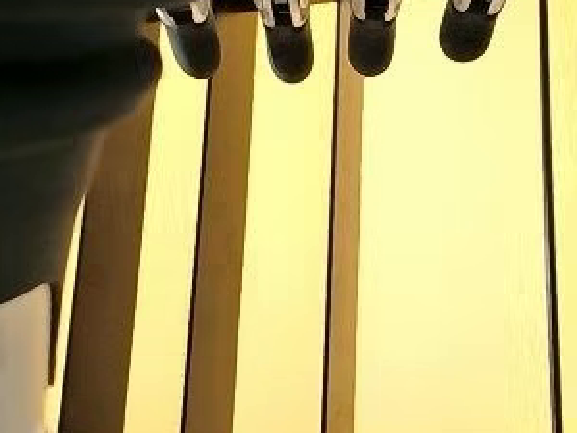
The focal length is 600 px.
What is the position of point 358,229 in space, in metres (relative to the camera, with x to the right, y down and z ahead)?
(0.089, 0.018, 0.776)

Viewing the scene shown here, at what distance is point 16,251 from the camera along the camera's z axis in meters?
0.062

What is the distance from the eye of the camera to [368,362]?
29.30 inches

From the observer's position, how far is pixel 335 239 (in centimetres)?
78.4

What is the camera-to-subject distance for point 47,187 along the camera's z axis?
62mm

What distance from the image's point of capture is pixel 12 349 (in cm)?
6.8

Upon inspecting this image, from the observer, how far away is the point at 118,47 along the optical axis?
6.1cm

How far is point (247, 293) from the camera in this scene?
0.805 meters

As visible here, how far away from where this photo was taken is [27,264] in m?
0.064

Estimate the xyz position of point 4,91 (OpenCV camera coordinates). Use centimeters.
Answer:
(-2.5, -1.1, 5.4)

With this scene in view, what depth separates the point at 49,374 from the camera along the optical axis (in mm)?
82
